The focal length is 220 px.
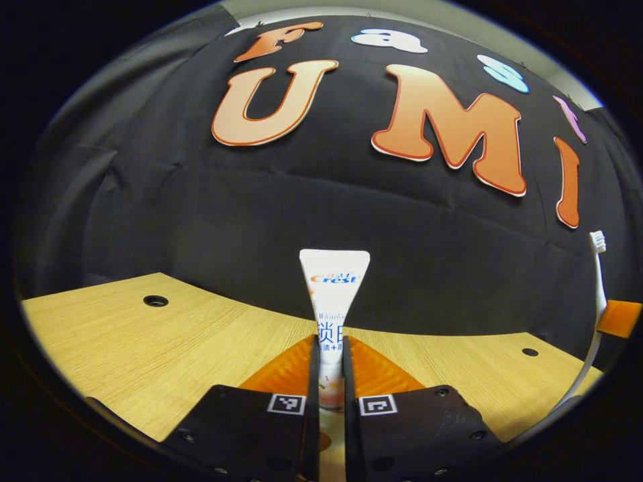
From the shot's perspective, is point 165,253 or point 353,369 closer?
point 353,369

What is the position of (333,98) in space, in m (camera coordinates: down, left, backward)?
(-0.360, -0.025, -0.377)

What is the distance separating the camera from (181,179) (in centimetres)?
45.3

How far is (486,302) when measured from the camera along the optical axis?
0.395m

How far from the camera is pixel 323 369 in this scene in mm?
97

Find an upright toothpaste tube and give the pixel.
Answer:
[333,301]

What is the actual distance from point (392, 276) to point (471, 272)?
0.195 m

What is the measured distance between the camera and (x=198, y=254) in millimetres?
472

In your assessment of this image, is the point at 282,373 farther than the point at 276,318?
No

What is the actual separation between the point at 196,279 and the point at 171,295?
92 millimetres

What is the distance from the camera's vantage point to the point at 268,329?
396mm

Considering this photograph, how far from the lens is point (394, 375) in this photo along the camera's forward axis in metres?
0.076

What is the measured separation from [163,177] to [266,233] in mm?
376

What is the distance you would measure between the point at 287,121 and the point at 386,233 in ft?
1.133

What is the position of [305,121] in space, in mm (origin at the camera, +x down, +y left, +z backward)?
(-292, 37, -394)

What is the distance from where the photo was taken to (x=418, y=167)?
378 mm

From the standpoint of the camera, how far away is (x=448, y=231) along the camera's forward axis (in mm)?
387
